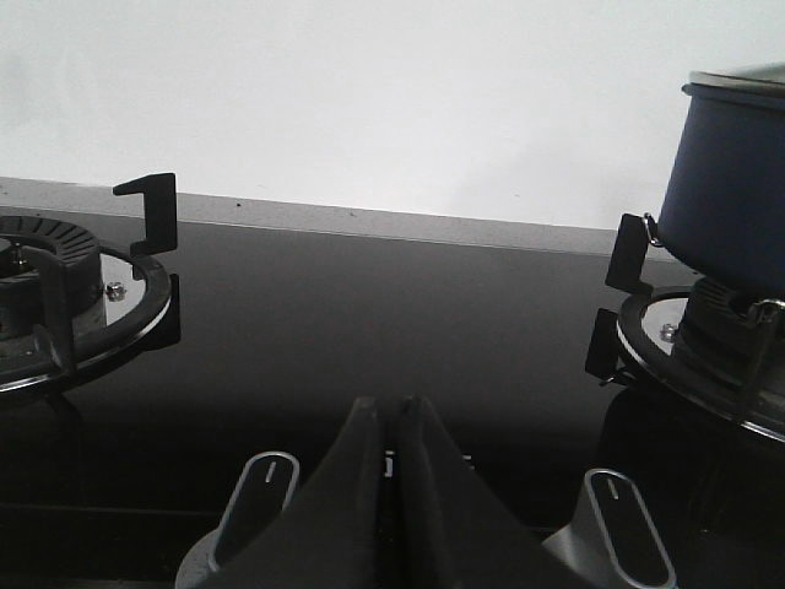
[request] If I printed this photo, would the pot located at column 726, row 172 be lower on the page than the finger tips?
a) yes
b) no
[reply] b) no
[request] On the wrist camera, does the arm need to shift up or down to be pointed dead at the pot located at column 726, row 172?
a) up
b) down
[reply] a) up
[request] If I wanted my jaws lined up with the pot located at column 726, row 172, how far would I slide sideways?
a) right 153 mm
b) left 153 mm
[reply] a) right 153 mm
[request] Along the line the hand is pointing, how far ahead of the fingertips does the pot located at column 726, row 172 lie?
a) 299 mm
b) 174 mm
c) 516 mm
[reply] b) 174 mm
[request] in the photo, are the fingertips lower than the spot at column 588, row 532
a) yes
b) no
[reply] b) no
